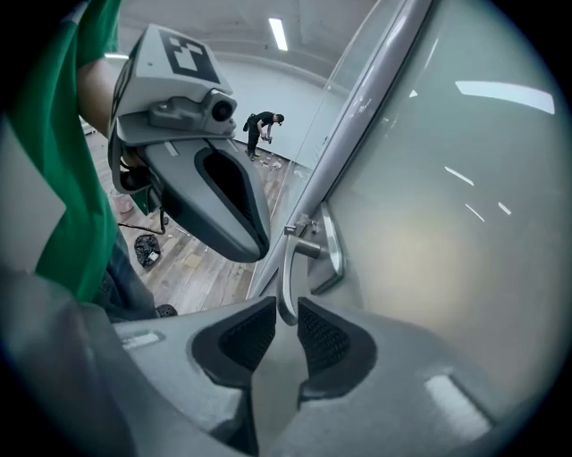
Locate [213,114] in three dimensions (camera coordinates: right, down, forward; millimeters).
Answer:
(-71, -107, 99)

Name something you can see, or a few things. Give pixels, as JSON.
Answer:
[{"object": "person", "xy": [262, 130]}]

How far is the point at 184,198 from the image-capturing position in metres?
0.080

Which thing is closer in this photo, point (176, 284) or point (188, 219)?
point (188, 219)

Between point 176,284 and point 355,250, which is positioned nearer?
point 355,250

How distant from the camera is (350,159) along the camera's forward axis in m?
0.224

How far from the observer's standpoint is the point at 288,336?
221 mm

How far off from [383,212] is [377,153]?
0.101 meters

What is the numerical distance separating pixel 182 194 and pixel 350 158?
0.847ft

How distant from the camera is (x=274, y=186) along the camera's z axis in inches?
105.82

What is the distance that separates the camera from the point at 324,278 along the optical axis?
163 millimetres

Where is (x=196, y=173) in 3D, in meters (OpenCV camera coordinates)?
(-0.073, -0.042, 0.092)

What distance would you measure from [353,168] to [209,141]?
0.221 meters

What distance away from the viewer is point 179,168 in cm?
8.2

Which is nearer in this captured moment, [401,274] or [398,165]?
[401,274]

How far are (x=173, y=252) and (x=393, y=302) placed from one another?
152.6cm

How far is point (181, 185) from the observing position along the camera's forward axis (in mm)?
80

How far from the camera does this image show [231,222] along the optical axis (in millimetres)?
101
